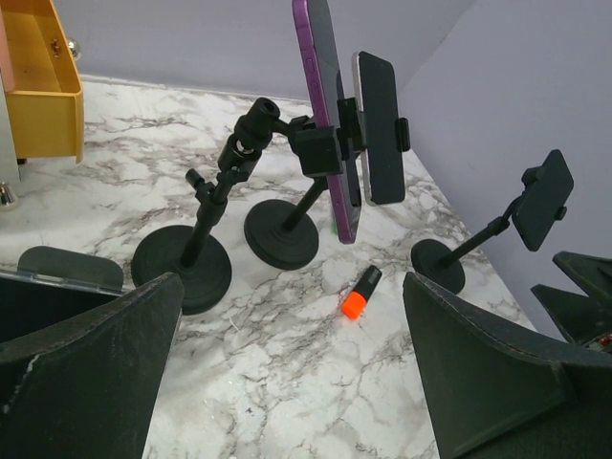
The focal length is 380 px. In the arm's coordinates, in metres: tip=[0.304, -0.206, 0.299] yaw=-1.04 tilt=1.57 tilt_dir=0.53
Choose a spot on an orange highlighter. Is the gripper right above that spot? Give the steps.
Orange highlighter: at (356, 301)
Where the gripper would land: (158, 430)
Offset right in the picture: about 0.218 m
Offset up in the picture: about 0.179 m
Picture right, in the arm's axes = (cos(yaw), sin(yaw)) = (cos(-1.04), sin(-1.04)) = (0.506, -0.862)
Picture up, in the arm's axes = (-sin(yaw), cos(yaw)) = (0.862, 0.506)
Move = offset right * picture right + offset up * picture up = 0.218 * (0.506, -0.862) + 0.179 * (0.862, 0.506) = (0.265, -0.097) m
Target = tip + move = (0.304, -0.206) + (0.265, -0.097) = (0.569, -0.303) m
Distance to move = sqrt(0.265^2 + (-0.097)^2) = 0.282 m
Lined up (within 0.02 m)? 0.282 >= 0.02, so no
